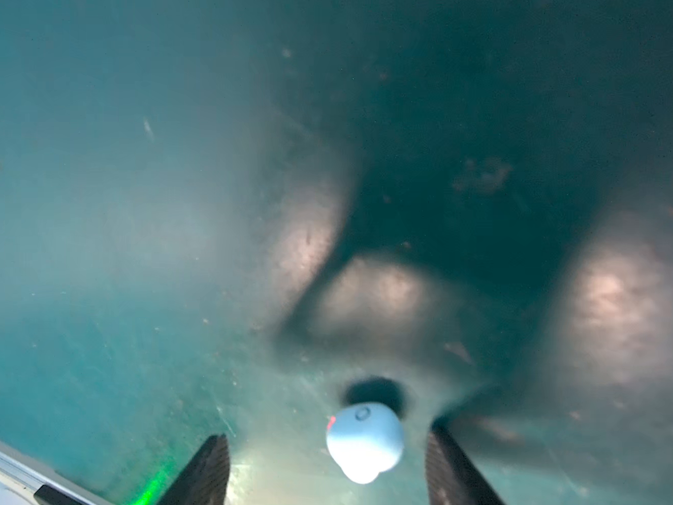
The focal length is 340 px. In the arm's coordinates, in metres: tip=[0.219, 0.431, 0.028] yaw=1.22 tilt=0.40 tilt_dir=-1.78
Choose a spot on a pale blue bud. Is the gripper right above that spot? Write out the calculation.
Pale blue bud: at (364, 440)
Going straight down, the gripper lands at: (334, 413)
Error right in the picture ≈ 0.013 m
Error up in the picture ≈ 0.012 m, ignoring height (the point only appears below the landing spot because of the viewpoint)
Picture right, in the arm's axes = (cos(yaw), sin(yaw)) = (cos(1.22), sin(1.22)) = (0.344, 0.939)
Picture up, in the arm's axes = (-sin(yaw), cos(yaw)) = (-0.939, 0.344)
Move = error right · picture right + error up · picture up = 0.013 · (0.344, 0.939) + 0.012 · (-0.939, 0.344) = (-0.007, 0.016) m
New position = tip + move = (0.219, 0.431) + (-0.007, 0.016) = (0.212, 0.447) m
Distance to move = √((-0.007)² + 0.016²) = 0.017 m
Lined up (within 0.02 m)? 0.017 < 0.02, so yes
